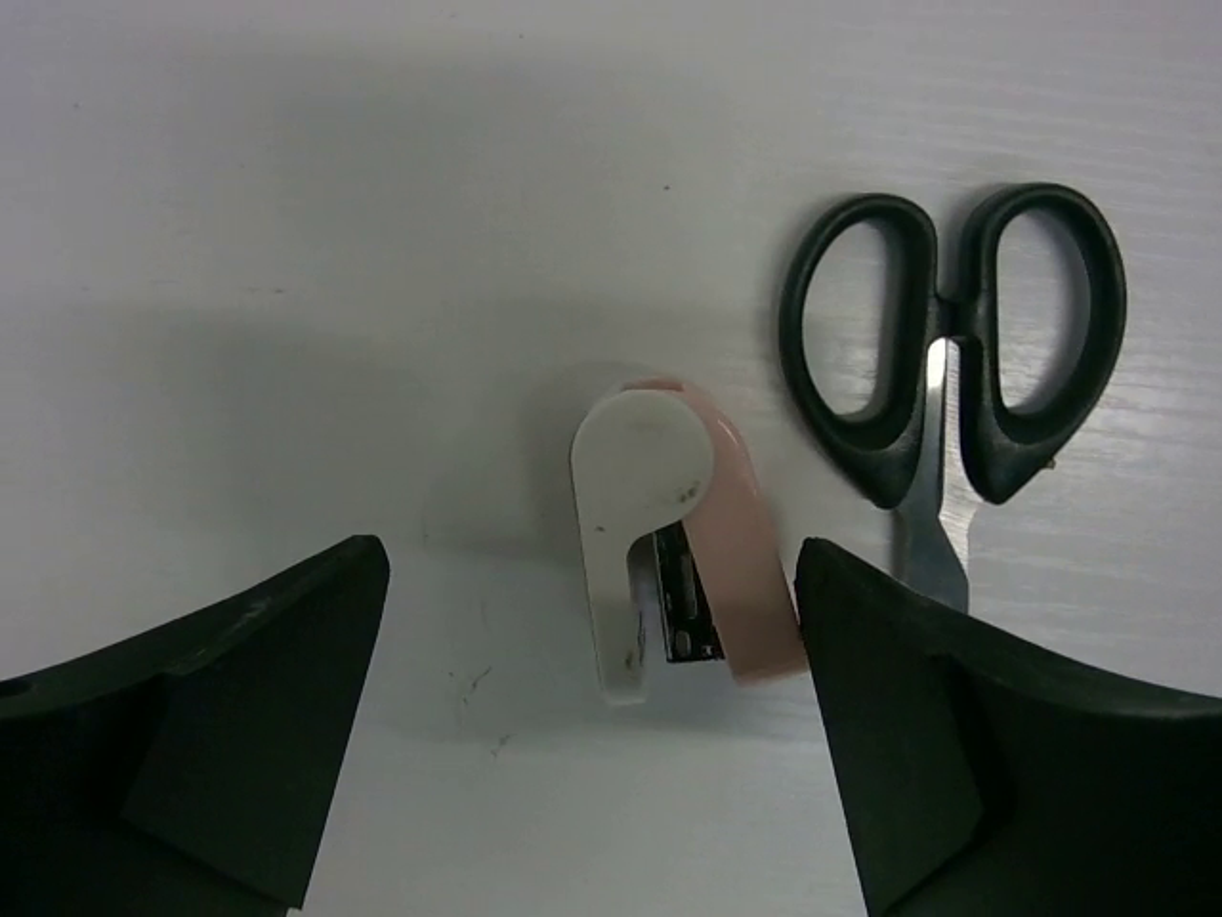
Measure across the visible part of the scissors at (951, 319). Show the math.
True size ≈ 6.4 cm
Edge pixels: (851, 480), (1036, 183)
Apparent size = √((1036 - 851)² + (480 - 183)²) = 350 px
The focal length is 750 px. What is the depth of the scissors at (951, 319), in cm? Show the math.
Depth = focal length · true size / apparent size = 750 · 6.4 / 350 = 13.7 cm
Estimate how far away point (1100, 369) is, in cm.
14.2
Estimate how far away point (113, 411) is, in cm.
16.8
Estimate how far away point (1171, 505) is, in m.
0.152
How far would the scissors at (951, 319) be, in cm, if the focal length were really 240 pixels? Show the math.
Depth = focal length · true size / apparent size = 240 · 6.4 / 350 = 4.4 cm
